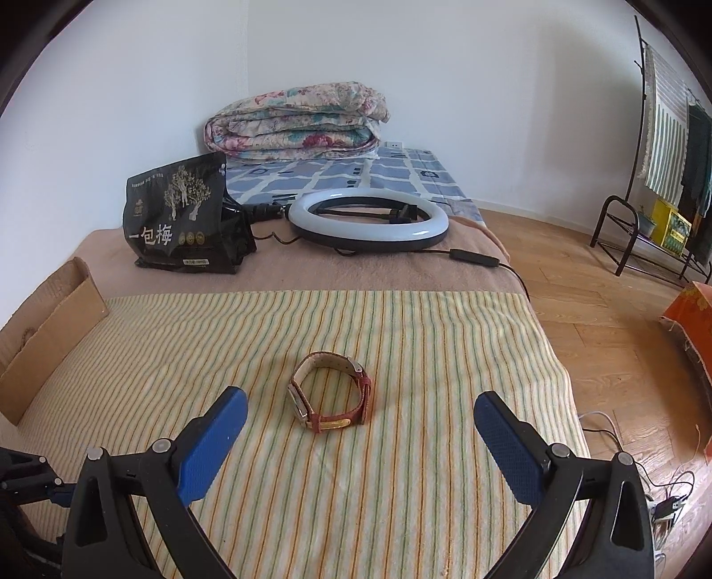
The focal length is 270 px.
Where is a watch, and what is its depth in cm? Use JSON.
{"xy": [317, 423], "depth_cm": 16.2}
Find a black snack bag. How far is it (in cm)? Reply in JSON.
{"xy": [184, 222], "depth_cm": 29.6}
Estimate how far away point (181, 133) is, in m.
0.757
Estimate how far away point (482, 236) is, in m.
0.414
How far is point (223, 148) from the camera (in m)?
0.888
